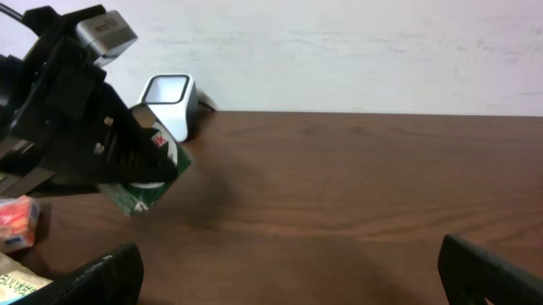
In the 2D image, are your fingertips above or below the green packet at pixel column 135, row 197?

below

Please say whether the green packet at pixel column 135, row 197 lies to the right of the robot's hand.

no

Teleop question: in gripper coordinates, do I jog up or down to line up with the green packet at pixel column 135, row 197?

down

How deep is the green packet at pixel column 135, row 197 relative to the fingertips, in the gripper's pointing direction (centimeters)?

11.2cm

